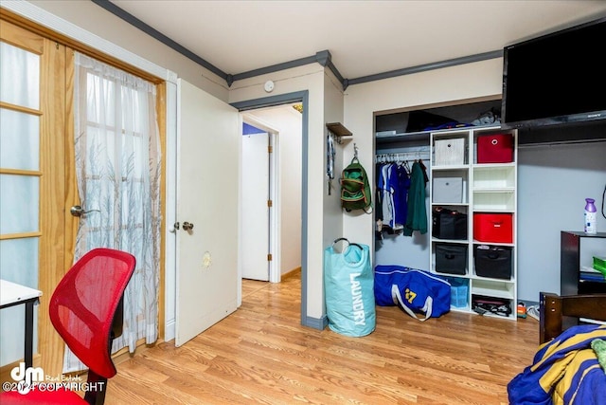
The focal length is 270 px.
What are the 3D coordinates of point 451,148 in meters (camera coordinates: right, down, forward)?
(1.52, -0.55, 2.75)

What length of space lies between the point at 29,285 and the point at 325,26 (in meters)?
2.46

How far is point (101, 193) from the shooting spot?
171 cm

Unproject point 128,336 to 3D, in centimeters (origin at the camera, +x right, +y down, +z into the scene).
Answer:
(-123, 94, 188)

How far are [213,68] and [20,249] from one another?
204 cm

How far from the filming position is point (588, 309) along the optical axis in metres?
1.10

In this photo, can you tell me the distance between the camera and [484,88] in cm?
238

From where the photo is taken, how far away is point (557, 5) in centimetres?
177

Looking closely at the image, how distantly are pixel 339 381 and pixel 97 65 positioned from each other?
250cm

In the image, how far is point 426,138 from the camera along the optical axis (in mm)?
3088

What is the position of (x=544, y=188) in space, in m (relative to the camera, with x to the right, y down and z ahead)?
(2.39, -0.14, 2.65)

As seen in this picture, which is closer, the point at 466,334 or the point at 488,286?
the point at 466,334

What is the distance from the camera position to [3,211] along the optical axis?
1.36 meters

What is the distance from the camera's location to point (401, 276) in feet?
9.20

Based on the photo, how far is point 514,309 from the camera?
2537 mm

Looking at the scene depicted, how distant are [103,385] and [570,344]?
162 cm

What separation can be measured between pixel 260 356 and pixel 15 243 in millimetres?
1589

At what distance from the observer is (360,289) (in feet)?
7.29

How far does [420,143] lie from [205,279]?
109 inches

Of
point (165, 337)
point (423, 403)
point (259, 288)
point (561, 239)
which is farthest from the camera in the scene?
point (259, 288)

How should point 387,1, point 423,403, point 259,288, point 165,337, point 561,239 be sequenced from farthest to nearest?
point 259,288 → point 561,239 → point 165,337 → point 387,1 → point 423,403

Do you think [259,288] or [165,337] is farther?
[259,288]

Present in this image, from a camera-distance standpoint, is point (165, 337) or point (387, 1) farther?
point (165, 337)
